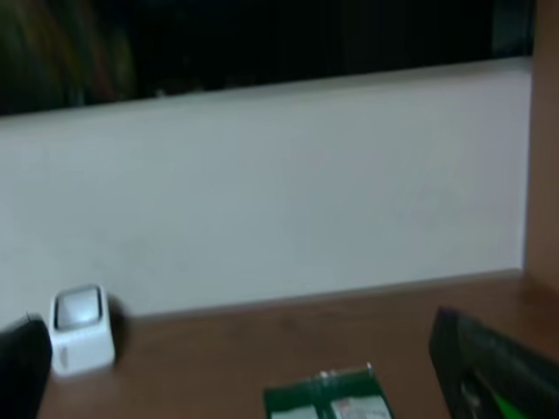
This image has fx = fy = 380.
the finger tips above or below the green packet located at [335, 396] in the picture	above
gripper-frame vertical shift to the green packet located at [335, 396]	down: 31 centimeters
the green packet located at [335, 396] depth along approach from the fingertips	24 centimeters
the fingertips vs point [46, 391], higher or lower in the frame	higher
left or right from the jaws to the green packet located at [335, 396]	right
